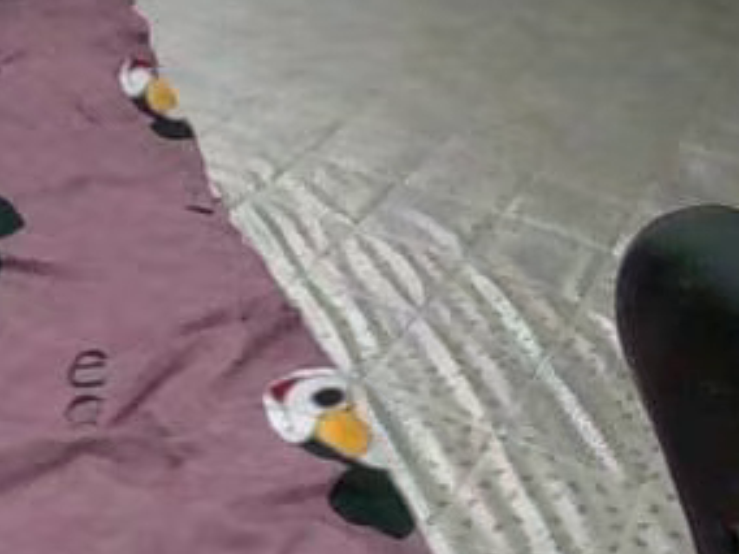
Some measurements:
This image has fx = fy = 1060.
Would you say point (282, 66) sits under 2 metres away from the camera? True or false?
true
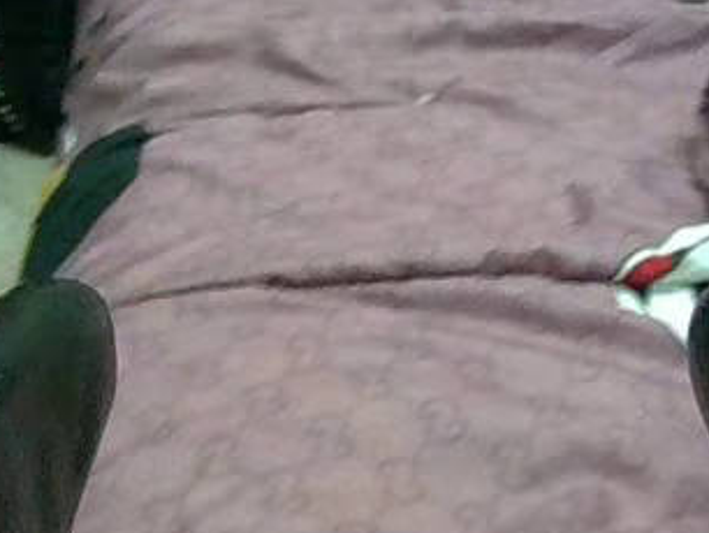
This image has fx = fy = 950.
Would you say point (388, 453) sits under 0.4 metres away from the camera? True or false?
true
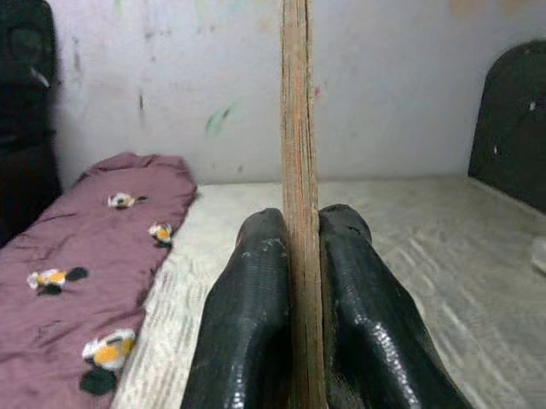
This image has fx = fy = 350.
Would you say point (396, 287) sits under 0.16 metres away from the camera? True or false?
true
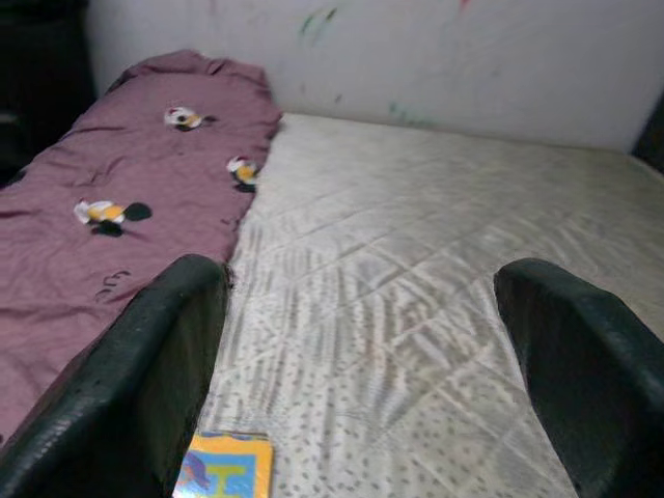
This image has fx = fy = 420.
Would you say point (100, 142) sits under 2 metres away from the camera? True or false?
true
